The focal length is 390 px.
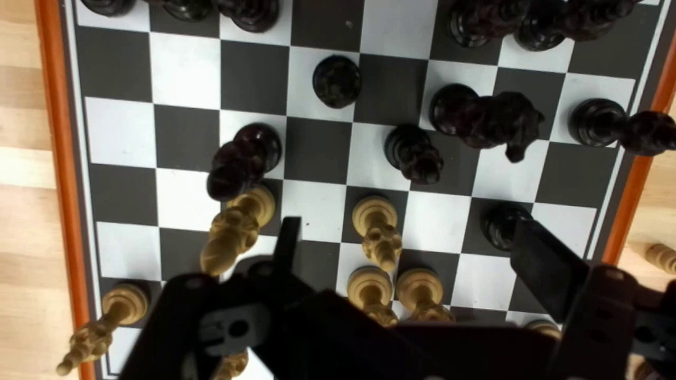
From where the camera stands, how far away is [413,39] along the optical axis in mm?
218

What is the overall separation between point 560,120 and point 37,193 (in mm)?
343

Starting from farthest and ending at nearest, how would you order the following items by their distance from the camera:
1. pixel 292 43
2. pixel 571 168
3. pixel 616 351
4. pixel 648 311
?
pixel 571 168
pixel 292 43
pixel 648 311
pixel 616 351

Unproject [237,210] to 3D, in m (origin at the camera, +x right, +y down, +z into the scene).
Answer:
(-0.052, 0.010, 0.201)

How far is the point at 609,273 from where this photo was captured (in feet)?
0.375

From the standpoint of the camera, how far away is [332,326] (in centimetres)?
8.5

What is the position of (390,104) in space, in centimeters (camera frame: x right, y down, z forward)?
(3.1, -5.1, 23.0)

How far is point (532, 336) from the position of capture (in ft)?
0.303

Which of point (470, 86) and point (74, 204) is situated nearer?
point (470, 86)

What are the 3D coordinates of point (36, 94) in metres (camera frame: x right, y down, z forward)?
(-0.192, -0.061, 0.246)

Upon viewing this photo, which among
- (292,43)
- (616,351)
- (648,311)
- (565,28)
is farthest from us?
(292,43)

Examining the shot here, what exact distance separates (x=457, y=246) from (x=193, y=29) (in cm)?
20.9

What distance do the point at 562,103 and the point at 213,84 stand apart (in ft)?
0.672

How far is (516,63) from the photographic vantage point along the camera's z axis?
222mm

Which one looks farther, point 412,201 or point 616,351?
point 412,201

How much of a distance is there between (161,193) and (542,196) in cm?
24.1

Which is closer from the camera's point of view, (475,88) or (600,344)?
(600,344)

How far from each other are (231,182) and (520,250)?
0.120 meters

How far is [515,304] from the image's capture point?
269 mm

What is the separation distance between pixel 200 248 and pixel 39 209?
0.119m

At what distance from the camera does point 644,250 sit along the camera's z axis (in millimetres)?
275

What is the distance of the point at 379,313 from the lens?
216 mm

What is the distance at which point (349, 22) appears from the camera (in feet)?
0.709
